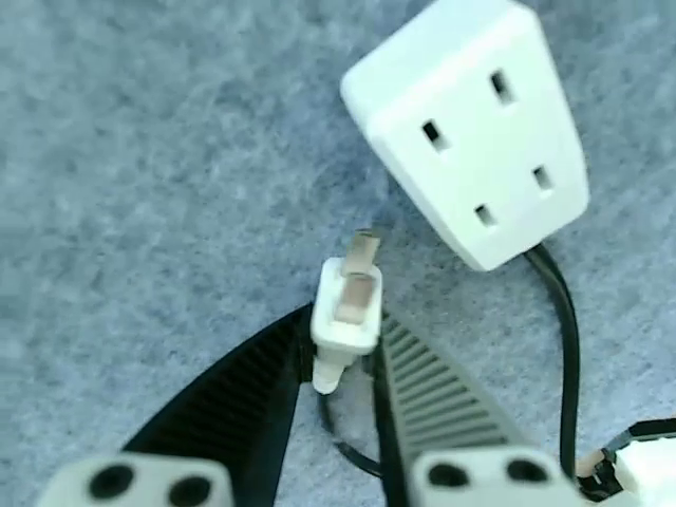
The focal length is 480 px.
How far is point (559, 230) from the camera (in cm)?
12.4
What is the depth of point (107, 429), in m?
0.135
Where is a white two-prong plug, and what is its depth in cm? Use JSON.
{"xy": [349, 301], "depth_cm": 10.4}
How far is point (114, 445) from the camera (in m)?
0.140
